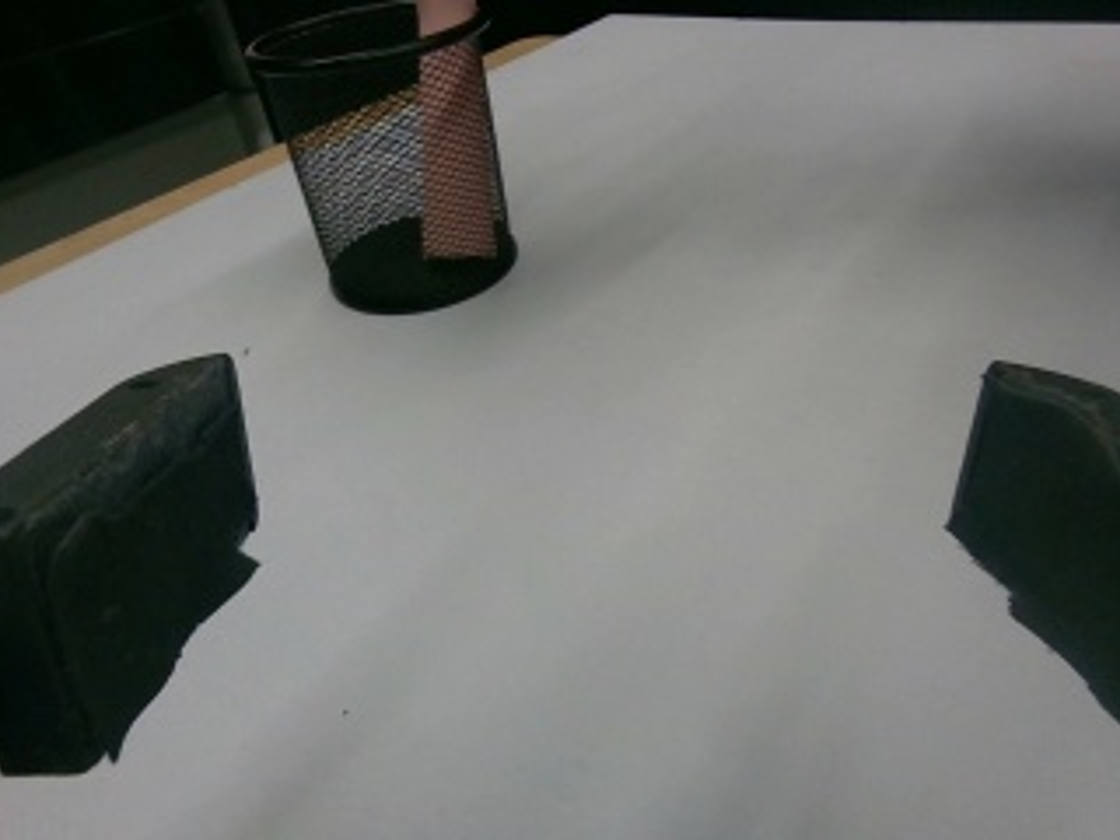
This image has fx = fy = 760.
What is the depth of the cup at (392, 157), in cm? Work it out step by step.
Actual size ≈ 7.7 cm
Edge pixels: (299, 181), (492, 133)
Size in pixels = √((492 − 299)² + (181 − 133)²) = 199 px
Distance = focal length × actual size / size in pixels = 760 × 7.7 / 199 = 29.4 cm
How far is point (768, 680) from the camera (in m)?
0.165
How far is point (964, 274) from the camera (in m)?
0.286
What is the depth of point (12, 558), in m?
0.061
